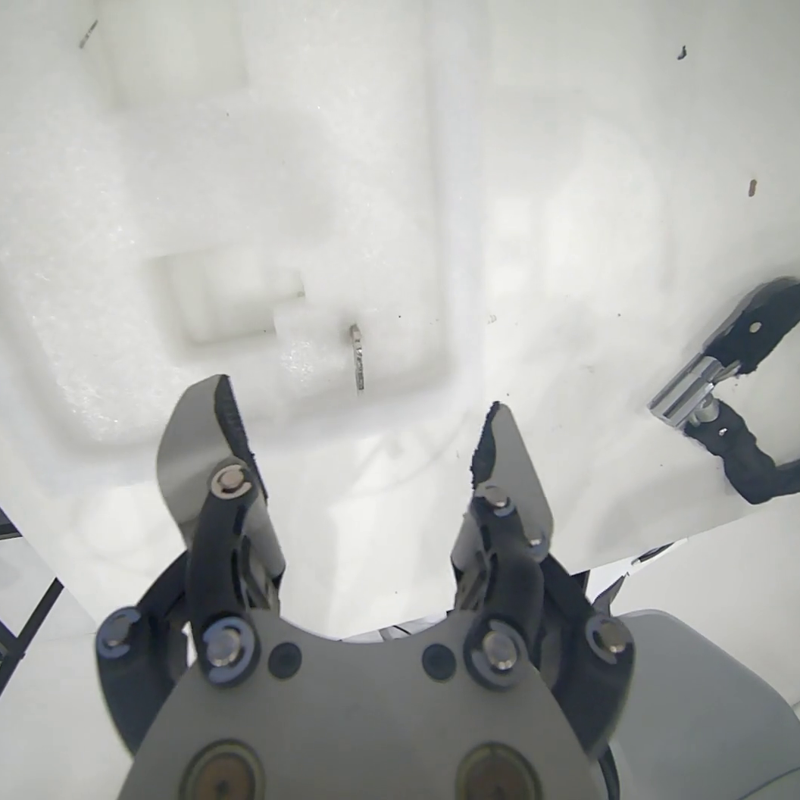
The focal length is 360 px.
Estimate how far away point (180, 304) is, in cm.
16.0
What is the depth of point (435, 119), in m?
0.15
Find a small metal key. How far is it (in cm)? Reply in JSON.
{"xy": [357, 357], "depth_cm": 19.4}
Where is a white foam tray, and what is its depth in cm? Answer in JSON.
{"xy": [128, 226], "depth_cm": 13.0}
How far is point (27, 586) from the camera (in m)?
1.03
